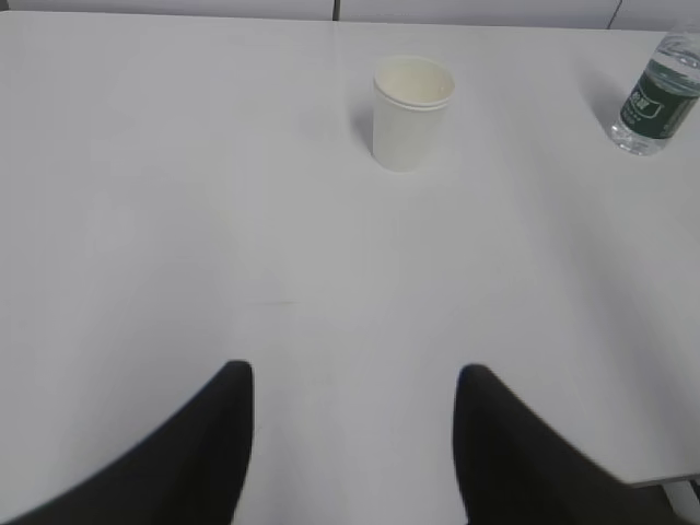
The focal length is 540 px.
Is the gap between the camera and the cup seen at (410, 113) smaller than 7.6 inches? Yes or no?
No

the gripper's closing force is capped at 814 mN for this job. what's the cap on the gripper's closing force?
the closing force is capped at 814 mN.

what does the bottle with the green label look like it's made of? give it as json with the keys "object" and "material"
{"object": "bottle", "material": "clear plastic"}

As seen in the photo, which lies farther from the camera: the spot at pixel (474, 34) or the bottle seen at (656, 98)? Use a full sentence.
Out of the spot at pixel (474, 34) and the bottle seen at (656, 98), the one further from the camera is the spot at pixel (474, 34).

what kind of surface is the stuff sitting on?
a plain white tabletop

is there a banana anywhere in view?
no, there's no banana in view.

